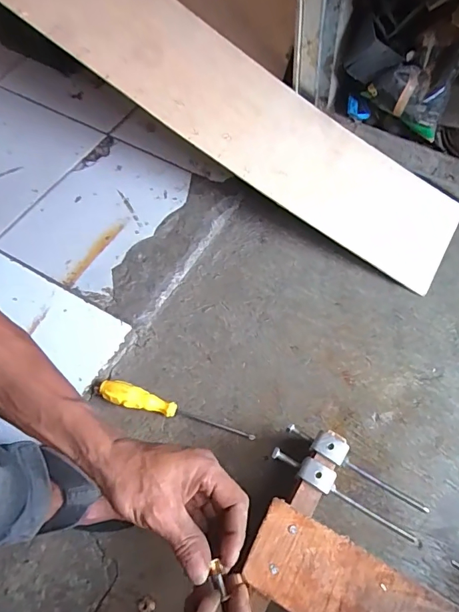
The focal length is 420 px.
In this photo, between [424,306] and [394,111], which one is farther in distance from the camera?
[394,111]

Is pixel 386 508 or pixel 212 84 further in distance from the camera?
pixel 212 84

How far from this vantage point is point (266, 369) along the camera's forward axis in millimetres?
617

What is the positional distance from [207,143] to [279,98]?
16.8cm

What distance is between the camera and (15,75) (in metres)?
0.914

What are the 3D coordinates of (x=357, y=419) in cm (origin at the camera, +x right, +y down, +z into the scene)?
(18.0, 15.9, 56.8)

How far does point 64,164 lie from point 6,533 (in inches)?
23.58

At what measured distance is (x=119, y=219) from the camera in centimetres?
74.7

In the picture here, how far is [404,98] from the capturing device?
27.54 inches

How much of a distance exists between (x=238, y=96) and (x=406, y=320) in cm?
45.7

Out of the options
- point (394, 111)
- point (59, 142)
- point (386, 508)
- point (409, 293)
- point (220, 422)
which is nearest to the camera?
point (386, 508)

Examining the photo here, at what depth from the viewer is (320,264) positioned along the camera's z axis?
2.232ft

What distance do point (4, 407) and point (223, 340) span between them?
0.325 m

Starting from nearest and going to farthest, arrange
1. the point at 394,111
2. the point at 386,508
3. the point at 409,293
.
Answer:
1. the point at 386,508
2. the point at 409,293
3. the point at 394,111

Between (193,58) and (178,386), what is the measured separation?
52.3 centimetres

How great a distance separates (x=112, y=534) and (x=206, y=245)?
44.6 centimetres

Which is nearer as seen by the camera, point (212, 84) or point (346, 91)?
point (212, 84)

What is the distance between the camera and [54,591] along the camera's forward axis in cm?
51.7

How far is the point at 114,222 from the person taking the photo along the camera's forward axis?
0.742 metres

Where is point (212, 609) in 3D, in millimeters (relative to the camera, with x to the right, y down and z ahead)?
(-10, 217, 303)

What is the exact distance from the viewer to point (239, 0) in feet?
3.303

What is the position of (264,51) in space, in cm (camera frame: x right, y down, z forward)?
(10.1, -70.4, 116.5)

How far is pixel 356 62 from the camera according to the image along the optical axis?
2.340 feet
